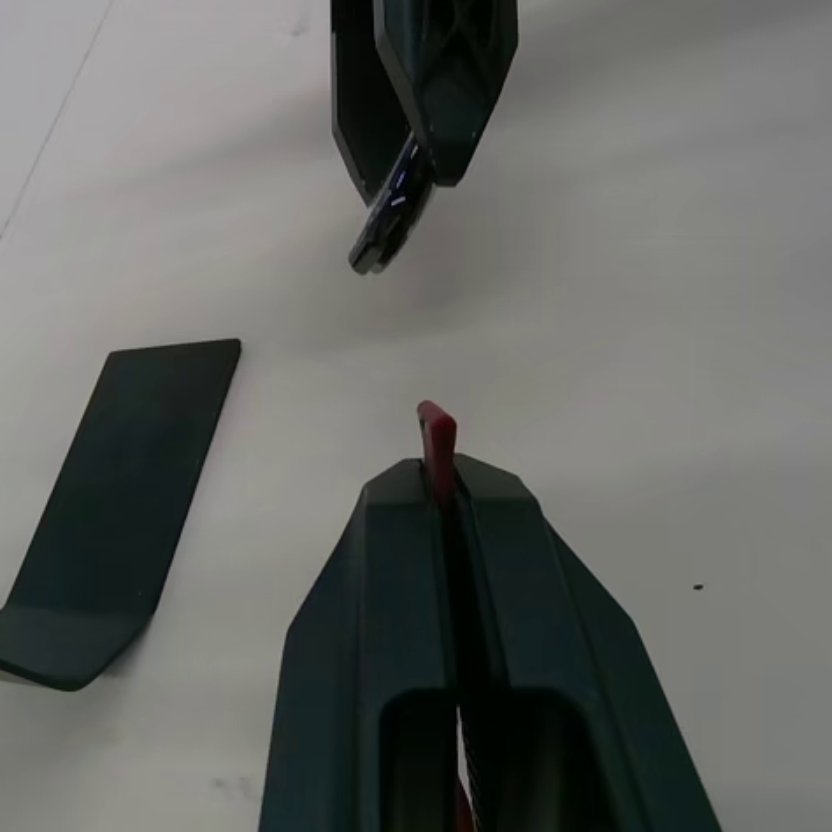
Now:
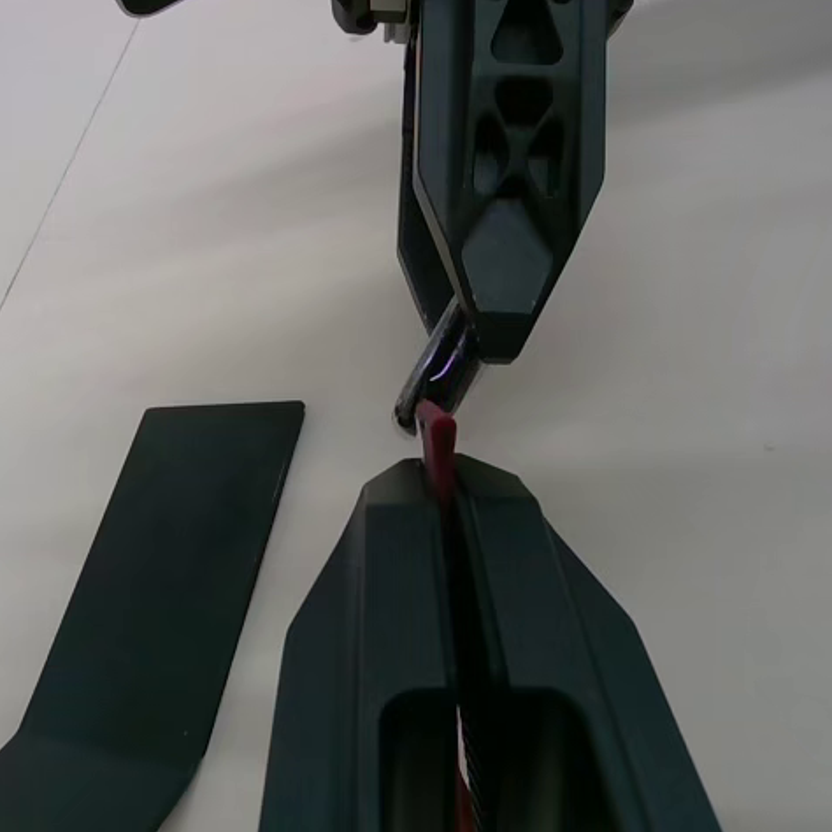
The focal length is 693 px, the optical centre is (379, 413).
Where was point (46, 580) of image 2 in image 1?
[25, 495]
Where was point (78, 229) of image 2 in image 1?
[49, 206]
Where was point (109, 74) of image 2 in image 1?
[77, 66]
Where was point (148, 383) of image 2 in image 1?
[111, 333]
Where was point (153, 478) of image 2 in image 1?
[115, 408]
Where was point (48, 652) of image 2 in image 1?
[27, 550]
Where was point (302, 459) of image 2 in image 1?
[237, 385]
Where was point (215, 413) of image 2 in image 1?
[166, 353]
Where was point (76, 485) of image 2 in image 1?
[50, 419]
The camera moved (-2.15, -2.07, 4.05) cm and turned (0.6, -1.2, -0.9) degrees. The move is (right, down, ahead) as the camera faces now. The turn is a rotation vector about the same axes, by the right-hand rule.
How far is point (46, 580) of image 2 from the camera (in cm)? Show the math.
Same point in image 1: (25, 495)
Lens distortion: small
Corrected for the turn = (25, 495) rotated by (-0.6, 1.2, 0.9) degrees = (41, 496)
Disparity in y = 496 − 580 = -84 px
Pixels from centre = 496 − 413 = 83 px
Depth = (focal length × move down − pixels from centre × move ahead) ÷ disparity = (693 × (-2.07) − 83 × 4.05) ÷ (-84) = (-1434.51 − 336.15) ÷ (-84) = -1770.66 ÷ (-84) = 21.1 cm
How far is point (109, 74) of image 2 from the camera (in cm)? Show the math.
Same point in image 1: (77, 66)
Lens distortion: small
Corrected for the turn = (77, 66) rotated by (-0.6, 1.2, 0.9) degrees = (101, 73)
Disparity in x = 101 − 109 = -8 px, too small to triangulate
Depth ≈ 40.1 cm
